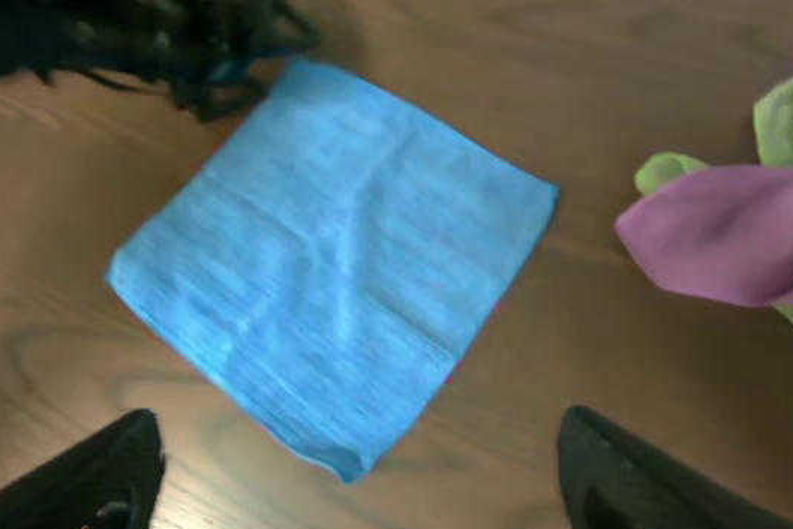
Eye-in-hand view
Would the gripper be moving toward the purple cloth at pixel (727, 237) if it traveled left?
[A] Yes
[B] No
B
Using the blue cloth at pixel (318, 271) as the anchor, say whether the purple cloth at pixel (727, 237) is right or left of it in the image.
[A] left
[B] right
B
